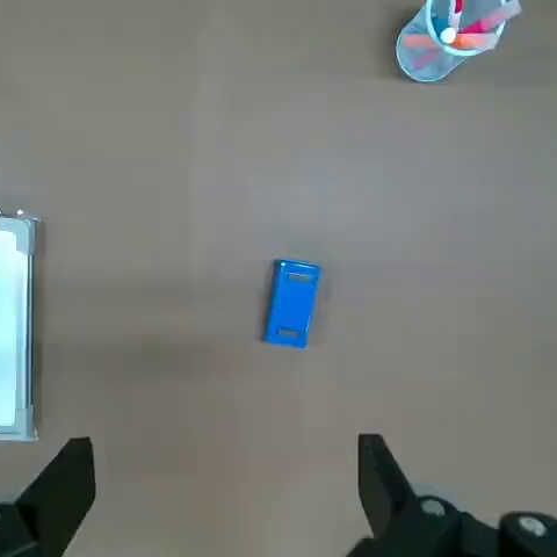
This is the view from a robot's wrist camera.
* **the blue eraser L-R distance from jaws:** right 0.058 m
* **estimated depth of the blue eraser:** 0.565 m
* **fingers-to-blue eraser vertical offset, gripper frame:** up 0.010 m
